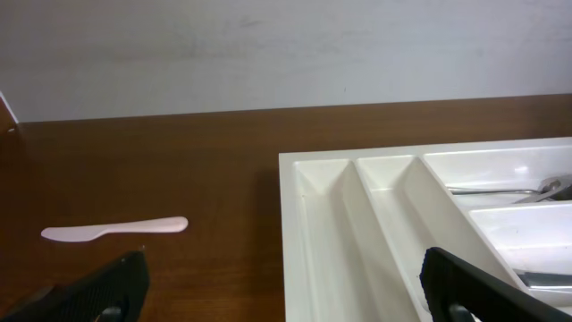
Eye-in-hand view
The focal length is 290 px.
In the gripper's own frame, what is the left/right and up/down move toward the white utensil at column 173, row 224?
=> Left: 134 mm and down: 144 mm.
